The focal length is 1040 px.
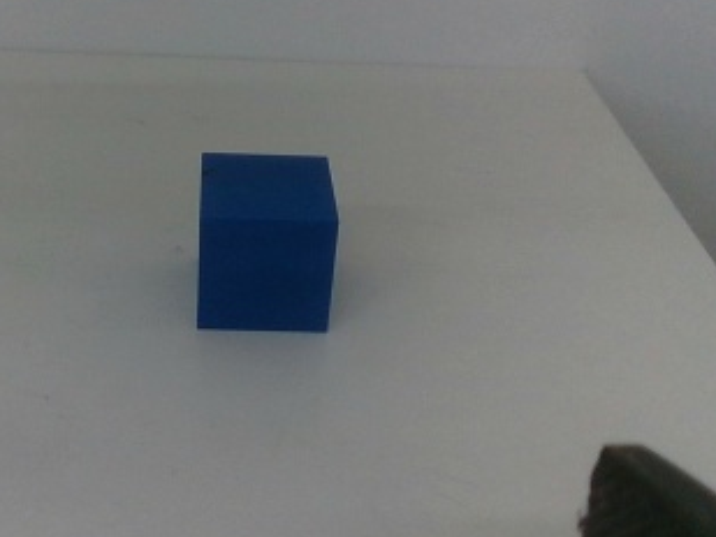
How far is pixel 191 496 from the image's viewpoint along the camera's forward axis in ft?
1.068

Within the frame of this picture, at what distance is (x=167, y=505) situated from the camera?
32.1 cm

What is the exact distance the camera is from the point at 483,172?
537 millimetres

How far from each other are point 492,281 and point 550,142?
150mm

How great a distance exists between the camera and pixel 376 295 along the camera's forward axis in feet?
1.423

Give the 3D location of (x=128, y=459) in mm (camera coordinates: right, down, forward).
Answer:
(-74, 62, 336)

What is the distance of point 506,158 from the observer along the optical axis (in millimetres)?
553

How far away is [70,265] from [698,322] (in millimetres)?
254

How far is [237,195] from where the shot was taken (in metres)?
0.386

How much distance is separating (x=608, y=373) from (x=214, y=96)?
288 millimetres

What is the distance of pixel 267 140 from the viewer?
1.790 ft

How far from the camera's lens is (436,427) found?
0.368 m

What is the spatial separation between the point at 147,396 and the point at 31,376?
0.043 metres

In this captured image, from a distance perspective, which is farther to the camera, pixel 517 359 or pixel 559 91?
pixel 559 91

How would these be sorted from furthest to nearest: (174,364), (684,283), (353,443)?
(684,283) → (174,364) → (353,443)

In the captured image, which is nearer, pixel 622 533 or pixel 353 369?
pixel 622 533

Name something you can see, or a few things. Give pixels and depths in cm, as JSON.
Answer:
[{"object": "blue cube", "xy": [267, 244], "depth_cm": 37.9}]

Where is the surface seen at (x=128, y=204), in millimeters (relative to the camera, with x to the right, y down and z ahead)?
(-105, -29, 474)
